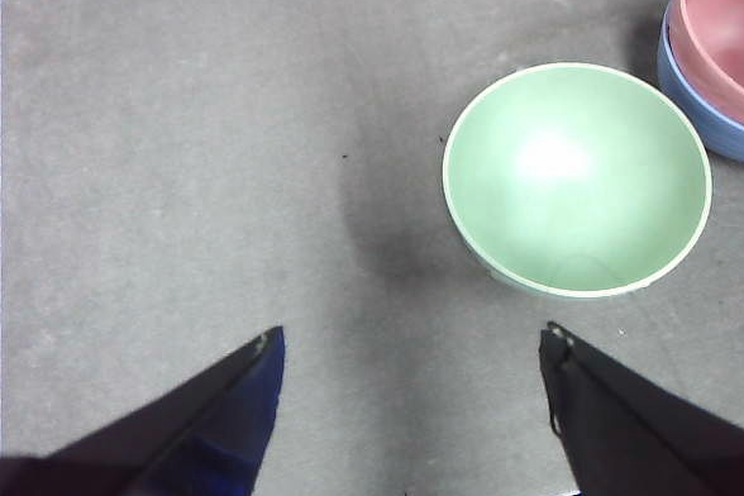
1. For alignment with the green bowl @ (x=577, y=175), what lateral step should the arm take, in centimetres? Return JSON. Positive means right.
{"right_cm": 11.2}
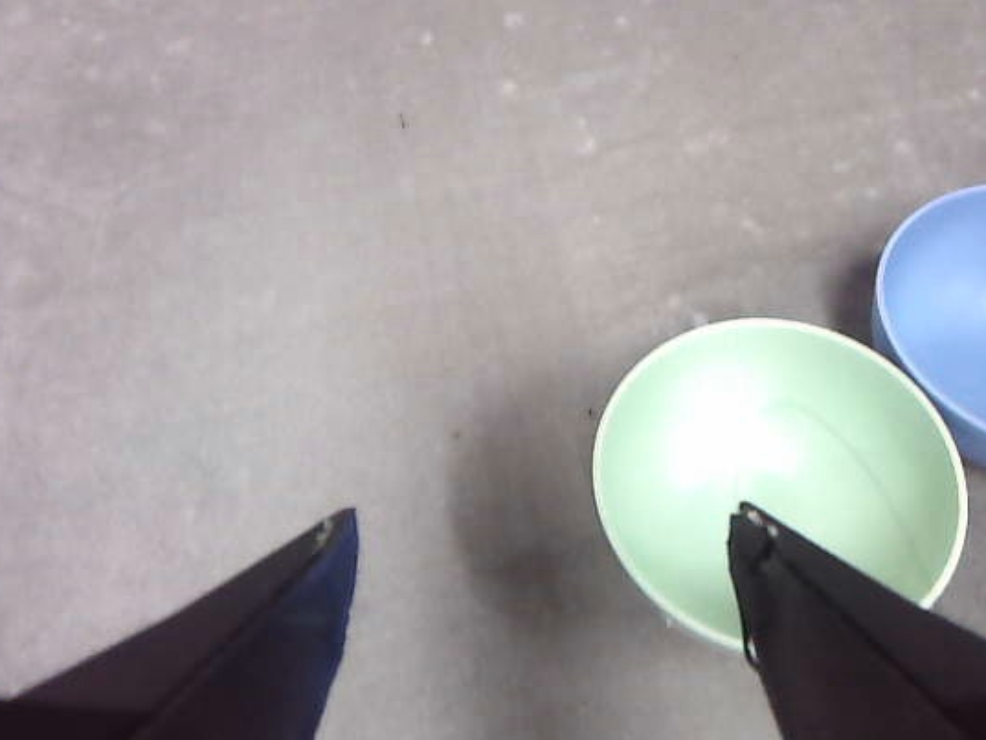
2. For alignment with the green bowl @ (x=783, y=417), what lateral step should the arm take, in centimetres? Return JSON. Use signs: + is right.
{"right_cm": 11.6}
